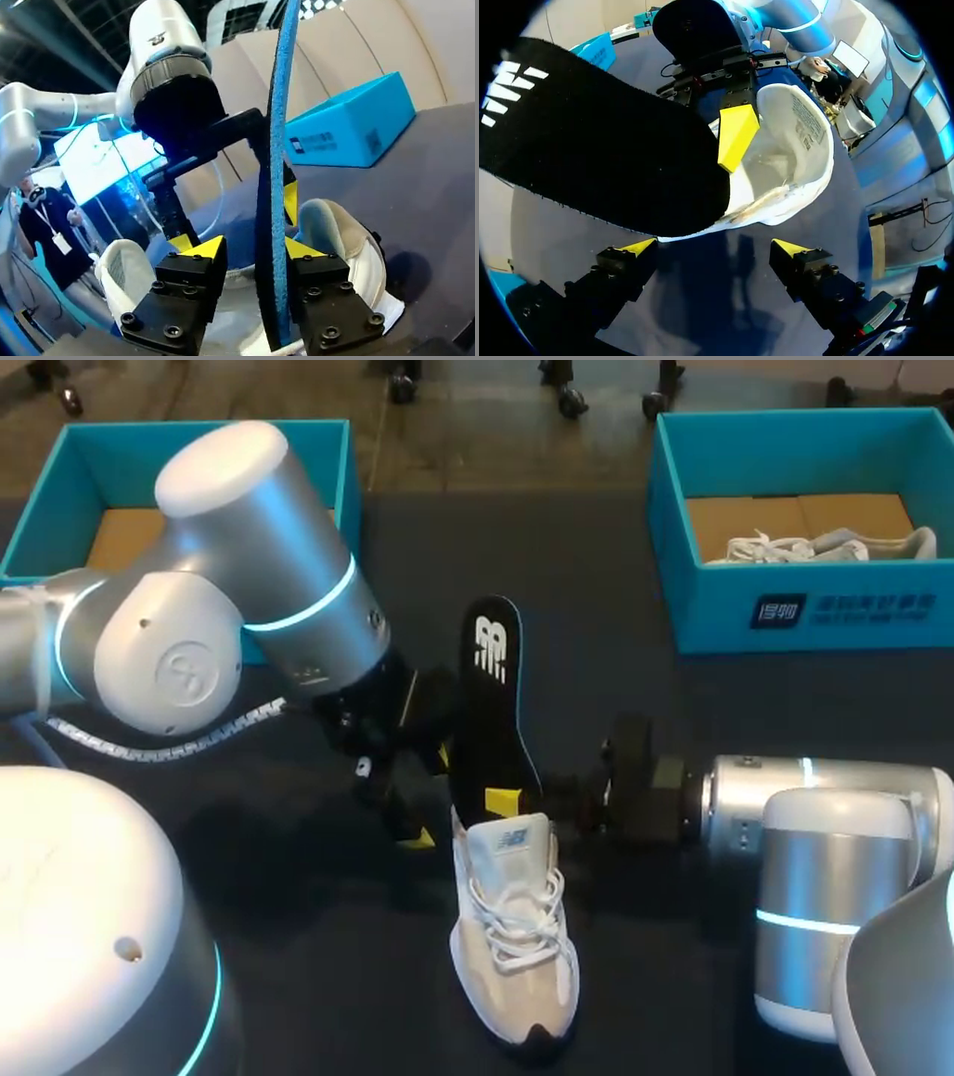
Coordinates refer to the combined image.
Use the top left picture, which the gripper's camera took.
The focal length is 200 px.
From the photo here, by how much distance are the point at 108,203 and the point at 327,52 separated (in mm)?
2889

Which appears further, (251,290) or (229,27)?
(229,27)

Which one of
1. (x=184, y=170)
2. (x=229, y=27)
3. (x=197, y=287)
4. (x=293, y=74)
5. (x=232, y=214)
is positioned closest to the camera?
(x=197, y=287)

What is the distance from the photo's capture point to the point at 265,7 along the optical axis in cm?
409.2

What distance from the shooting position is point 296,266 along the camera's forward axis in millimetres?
78

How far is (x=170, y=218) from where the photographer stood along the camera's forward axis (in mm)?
169

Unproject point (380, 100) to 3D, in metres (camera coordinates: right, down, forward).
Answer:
(0.318, -0.170, 0.324)

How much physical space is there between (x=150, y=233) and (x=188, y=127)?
2.103 meters

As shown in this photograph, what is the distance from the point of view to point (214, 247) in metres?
0.102

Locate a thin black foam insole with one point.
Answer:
(274, 123)

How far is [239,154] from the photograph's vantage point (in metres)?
1.871

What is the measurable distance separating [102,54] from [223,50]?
14.459 feet

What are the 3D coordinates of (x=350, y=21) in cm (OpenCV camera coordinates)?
(132.7, -186.8, 147.2)

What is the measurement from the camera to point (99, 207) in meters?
1.539

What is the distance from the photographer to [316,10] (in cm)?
333.4

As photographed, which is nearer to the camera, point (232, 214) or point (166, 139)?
point (166, 139)

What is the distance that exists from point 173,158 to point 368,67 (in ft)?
8.263

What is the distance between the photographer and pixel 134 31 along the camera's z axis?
18.9 centimetres
